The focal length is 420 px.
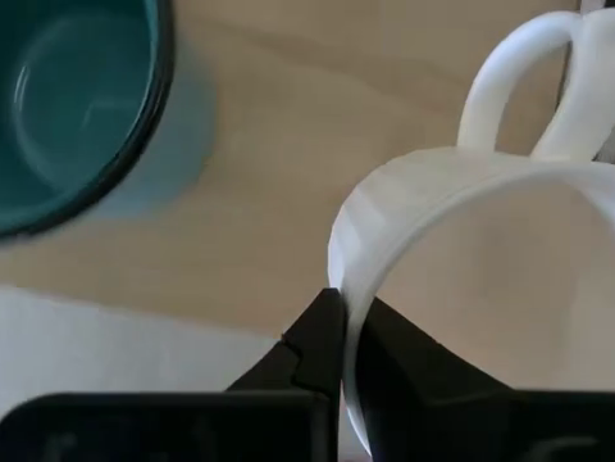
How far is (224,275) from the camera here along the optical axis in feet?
0.696

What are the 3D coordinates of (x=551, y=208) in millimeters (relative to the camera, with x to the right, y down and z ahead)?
(74, -7, 125)

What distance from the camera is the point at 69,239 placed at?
20.9 centimetres

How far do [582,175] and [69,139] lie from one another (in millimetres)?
217

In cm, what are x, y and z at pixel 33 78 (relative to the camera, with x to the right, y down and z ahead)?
(-13.7, -7.6, 20.7)

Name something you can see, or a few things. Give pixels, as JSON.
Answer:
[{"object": "handle", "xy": [534, 77]}]

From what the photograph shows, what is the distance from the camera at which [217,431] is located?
0.035 meters

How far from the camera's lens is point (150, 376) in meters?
0.212

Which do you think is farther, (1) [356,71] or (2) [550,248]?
(1) [356,71]

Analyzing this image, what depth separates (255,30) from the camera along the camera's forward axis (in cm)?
20.9

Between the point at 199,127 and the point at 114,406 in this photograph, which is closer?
the point at 114,406

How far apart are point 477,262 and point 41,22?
23.1 cm

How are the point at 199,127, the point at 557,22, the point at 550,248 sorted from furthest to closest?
the point at 199,127, the point at 550,248, the point at 557,22

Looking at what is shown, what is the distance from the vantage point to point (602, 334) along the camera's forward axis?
0.124m

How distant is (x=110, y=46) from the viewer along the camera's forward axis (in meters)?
0.206

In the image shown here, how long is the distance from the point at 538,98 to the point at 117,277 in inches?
9.28

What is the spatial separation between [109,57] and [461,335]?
0.206 meters

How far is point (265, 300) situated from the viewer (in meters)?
0.213
